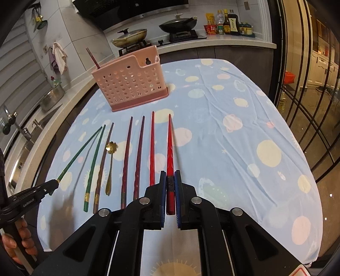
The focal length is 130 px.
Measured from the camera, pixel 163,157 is 9.0 inches away.
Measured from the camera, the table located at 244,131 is 8.7 inches away.
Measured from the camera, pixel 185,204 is 2.8 inches away.
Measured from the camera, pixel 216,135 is 9.0 inches away.
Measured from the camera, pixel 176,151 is 9.0 inches away.
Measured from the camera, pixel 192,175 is 7.6 inches away.
